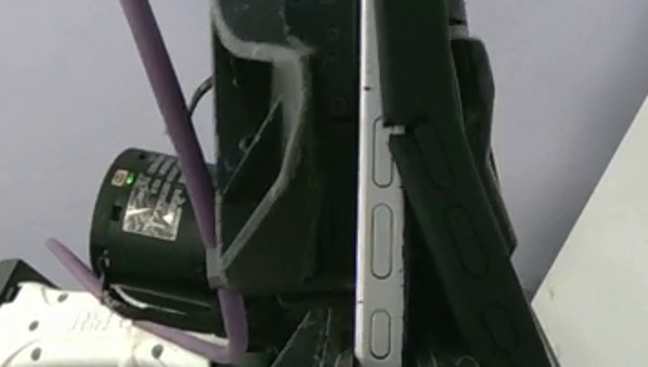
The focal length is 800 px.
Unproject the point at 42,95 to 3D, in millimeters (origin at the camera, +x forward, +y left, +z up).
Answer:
(728, 246, 76)

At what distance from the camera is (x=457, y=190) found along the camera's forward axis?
123 millimetres

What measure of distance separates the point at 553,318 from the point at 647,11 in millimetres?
290

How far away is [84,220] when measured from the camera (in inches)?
30.01

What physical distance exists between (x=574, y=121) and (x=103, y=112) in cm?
43.2

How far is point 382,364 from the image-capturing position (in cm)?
11.4

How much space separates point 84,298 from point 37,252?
361 mm

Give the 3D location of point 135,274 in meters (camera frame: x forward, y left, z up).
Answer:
(0.303, 0.070, -0.035)

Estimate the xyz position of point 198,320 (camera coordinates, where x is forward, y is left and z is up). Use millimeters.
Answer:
(324, 50, -56)

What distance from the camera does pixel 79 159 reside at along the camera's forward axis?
745mm

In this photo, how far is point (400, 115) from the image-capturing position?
125mm

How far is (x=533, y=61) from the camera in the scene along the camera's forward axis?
72.0 centimetres

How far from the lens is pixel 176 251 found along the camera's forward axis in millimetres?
298

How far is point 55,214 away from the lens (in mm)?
764

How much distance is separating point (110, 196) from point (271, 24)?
0.122 metres

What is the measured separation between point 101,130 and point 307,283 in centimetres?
58.2

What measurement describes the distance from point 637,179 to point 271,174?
20.65 inches

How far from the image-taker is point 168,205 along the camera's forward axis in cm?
30.2
